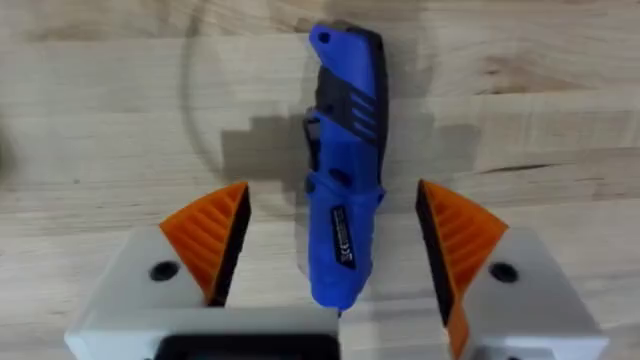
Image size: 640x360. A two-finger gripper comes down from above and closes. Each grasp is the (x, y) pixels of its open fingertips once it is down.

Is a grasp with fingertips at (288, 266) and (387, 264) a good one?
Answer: No

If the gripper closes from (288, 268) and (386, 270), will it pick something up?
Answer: No

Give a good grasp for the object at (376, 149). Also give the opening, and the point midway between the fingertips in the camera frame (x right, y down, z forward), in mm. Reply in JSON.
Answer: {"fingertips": [[288, 175], [397, 171]], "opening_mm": 77, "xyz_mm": [14, -1, 258]}

